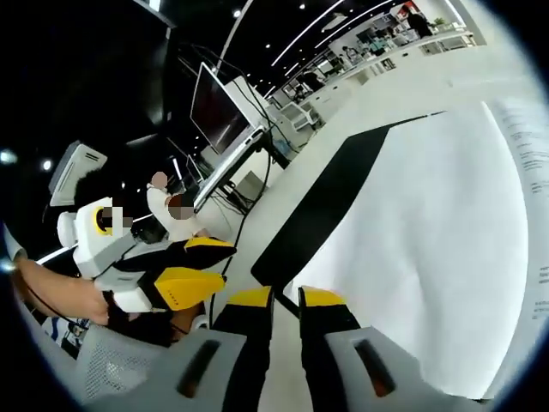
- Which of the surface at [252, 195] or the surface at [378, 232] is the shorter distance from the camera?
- the surface at [378, 232]
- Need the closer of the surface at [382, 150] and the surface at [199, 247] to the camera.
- the surface at [199, 247]
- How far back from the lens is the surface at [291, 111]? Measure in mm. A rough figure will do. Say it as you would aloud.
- two thousand eight hundred twenty-one millimetres
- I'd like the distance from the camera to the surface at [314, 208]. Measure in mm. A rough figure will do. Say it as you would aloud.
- two hundred fifty millimetres
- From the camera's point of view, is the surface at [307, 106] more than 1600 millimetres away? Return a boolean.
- true
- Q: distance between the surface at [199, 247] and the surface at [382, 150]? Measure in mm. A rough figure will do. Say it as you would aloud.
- two hundred fifty-seven millimetres
